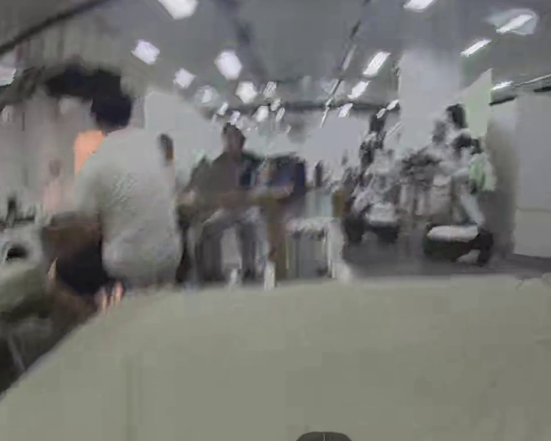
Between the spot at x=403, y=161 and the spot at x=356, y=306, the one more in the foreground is the spot at x=356, y=306.
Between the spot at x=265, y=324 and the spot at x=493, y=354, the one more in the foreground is the spot at x=493, y=354.
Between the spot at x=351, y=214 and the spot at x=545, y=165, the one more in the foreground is the spot at x=545, y=165.
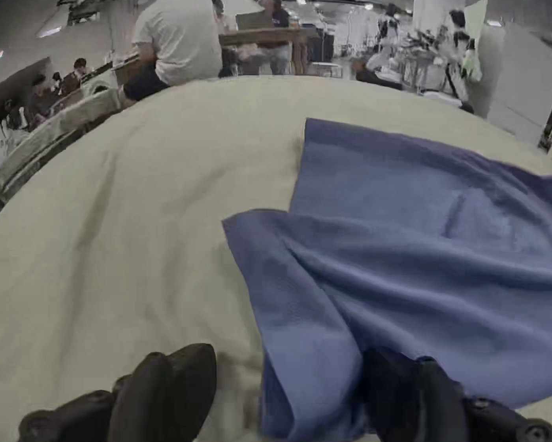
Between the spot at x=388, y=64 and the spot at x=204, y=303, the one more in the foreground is the spot at x=204, y=303.
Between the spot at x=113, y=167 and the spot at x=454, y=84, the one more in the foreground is the spot at x=113, y=167.
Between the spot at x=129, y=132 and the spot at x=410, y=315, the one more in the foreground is the spot at x=410, y=315.
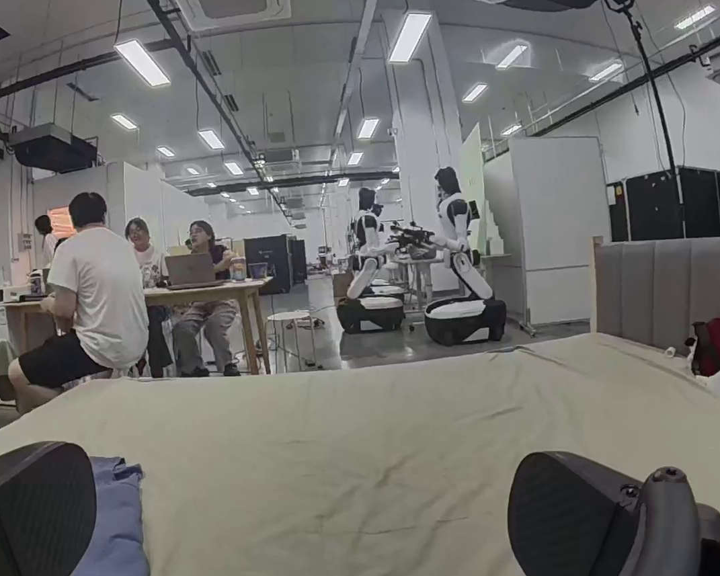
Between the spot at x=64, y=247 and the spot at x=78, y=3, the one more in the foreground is the spot at x=64, y=247.
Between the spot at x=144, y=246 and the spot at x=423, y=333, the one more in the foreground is the spot at x=144, y=246.
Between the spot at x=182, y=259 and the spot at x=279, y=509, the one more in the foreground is the spot at x=279, y=509.
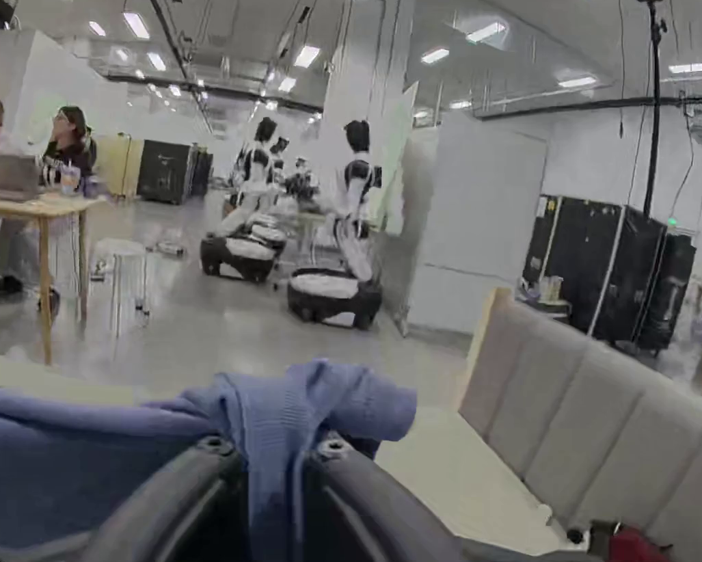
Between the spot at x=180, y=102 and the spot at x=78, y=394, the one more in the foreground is the spot at x=78, y=394.
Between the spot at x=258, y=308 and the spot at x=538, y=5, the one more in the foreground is the spot at x=258, y=308.
